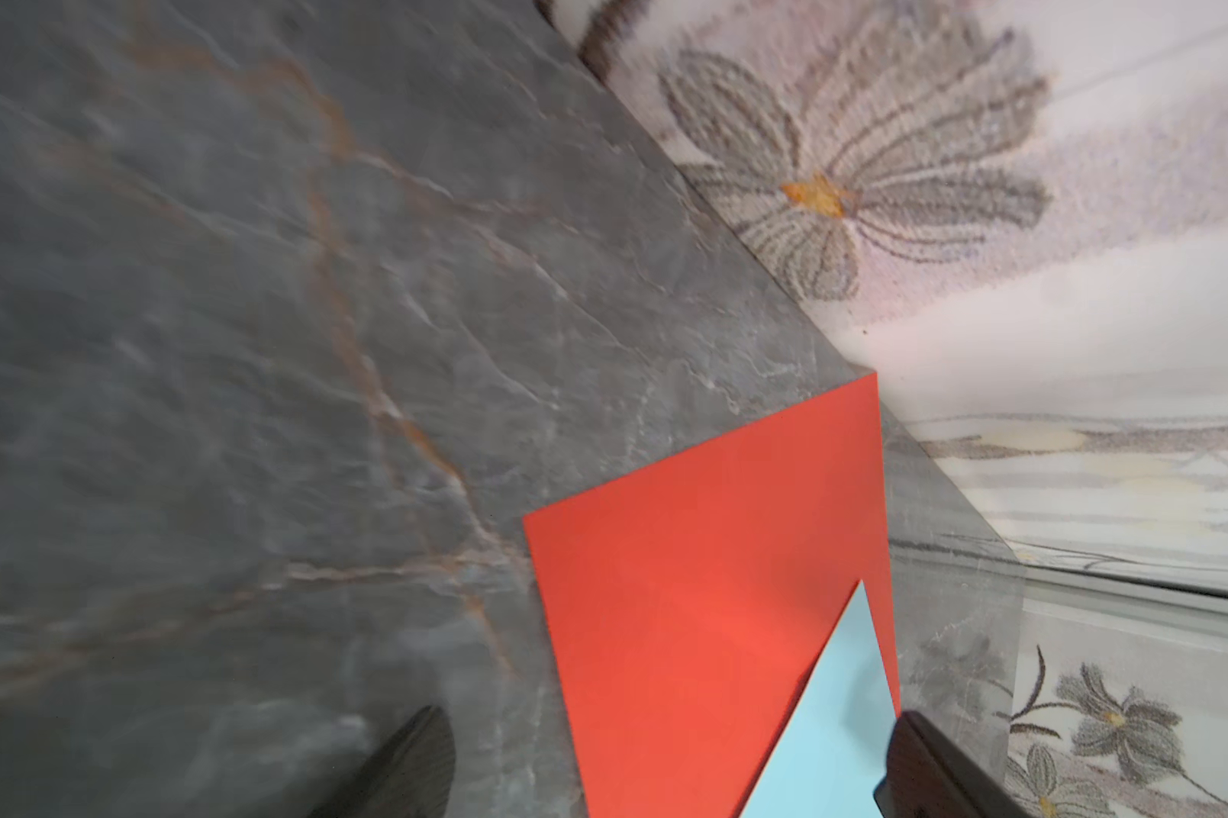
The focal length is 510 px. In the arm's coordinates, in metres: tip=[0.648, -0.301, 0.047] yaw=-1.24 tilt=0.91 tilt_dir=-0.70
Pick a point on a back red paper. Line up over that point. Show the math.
Back red paper: pixel (709, 568)
Going straight down, the gripper lands at: (565, 686)
Gap right in the image ~ 0.051 m
Gap up in the image ~ 0.014 m
Image right, in the arm's axes = (cos(yaw), sin(yaw)) = (cos(-1.24), sin(-1.24)) = (0.325, -0.946)
Image up, in the arm's axes = (-sin(yaw), cos(yaw)) = (0.946, 0.325)
Move = gap right * image right + gap up * image up = 0.051 * (0.325, -0.946) + 0.014 * (0.946, 0.325) = (0.030, -0.044) m
New position = tip + move = (0.648, -0.301) + (0.030, -0.044) = (0.678, -0.345) m
Distance to move = sqrt(0.030**2 + (-0.044)**2) = 0.053 m
Lined up before moving (within 0.02 m)? 0.053 >= 0.02, so no
